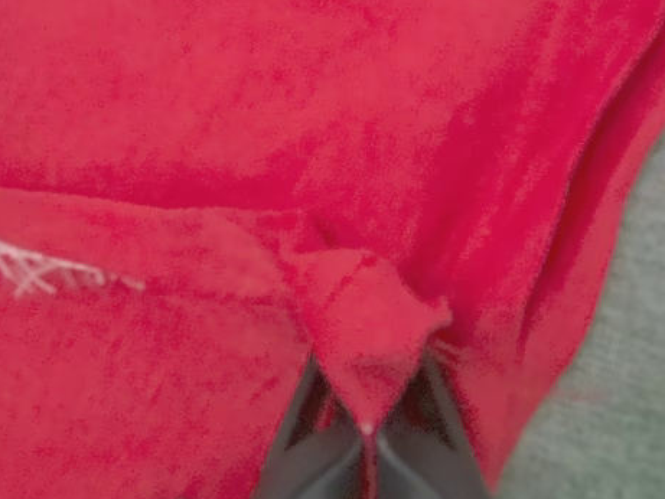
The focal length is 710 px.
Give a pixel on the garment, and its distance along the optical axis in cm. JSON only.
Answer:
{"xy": [19, 5], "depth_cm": 13.2}

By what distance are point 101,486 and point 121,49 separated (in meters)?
0.073

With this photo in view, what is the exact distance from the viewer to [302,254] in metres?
0.100

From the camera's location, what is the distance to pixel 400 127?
0.108 metres

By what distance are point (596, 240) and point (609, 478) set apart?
3.3 cm

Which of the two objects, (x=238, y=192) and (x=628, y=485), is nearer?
(x=628, y=485)

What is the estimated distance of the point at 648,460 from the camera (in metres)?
0.090

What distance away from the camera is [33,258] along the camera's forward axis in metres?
0.112

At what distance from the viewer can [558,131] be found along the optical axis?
104 millimetres

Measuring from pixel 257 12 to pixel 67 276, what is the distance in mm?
54

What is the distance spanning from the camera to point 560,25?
0.109 meters

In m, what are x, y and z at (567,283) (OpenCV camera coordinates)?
(0.033, 0.005, 0.098)

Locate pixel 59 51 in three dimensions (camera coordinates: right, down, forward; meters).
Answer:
(-0.048, -0.035, 0.127)

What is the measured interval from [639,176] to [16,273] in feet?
0.317

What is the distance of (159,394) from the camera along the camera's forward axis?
0.339 feet

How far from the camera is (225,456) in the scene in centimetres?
9.8

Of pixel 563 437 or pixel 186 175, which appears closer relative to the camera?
pixel 563 437
